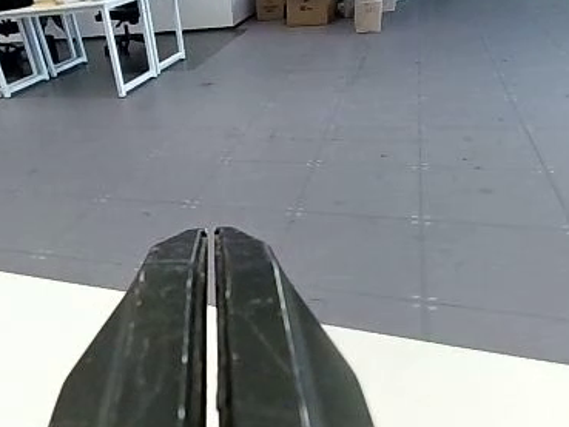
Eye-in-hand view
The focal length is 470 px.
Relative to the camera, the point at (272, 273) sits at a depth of 2.9in.
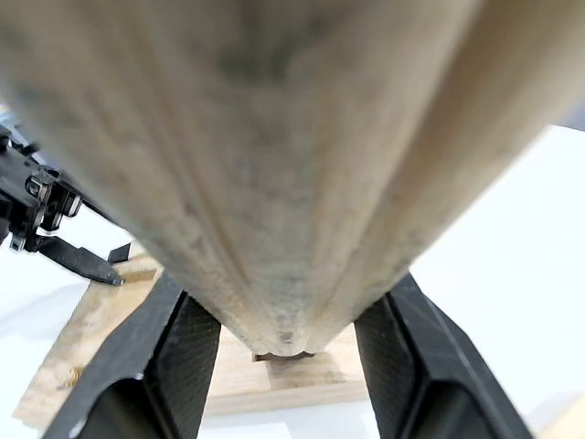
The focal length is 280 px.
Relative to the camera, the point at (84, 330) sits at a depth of 8.5in.
